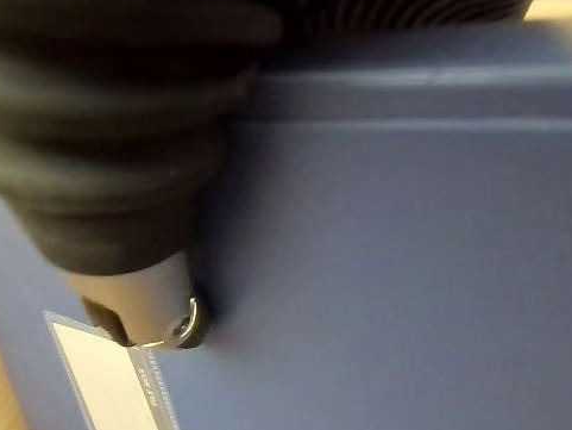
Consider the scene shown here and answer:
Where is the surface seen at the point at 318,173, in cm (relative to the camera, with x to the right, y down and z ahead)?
(0.7, -0.9, 8.4)

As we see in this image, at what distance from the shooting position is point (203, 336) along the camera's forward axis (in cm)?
12.6

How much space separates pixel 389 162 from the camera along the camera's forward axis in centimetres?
8.1

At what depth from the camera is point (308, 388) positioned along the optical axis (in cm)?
11.1

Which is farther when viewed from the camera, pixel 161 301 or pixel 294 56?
pixel 161 301

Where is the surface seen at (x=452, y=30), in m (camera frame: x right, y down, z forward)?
(0.032, -0.036, 0.073)

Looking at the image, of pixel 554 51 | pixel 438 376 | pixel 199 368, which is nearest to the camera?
pixel 554 51

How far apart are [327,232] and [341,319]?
2.4 centimetres

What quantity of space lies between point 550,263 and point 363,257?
36 mm

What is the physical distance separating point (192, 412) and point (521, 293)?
13.1 centimetres

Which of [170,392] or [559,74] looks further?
[170,392]

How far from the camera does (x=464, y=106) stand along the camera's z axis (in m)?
0.081

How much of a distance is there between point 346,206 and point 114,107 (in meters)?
0.049

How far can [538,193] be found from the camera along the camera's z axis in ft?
0.253

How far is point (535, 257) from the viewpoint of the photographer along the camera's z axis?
0.072 m

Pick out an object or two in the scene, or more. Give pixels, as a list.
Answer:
- blue folder (432, 318)

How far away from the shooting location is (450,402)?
0.297 ft

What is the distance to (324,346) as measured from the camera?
0.100 metres
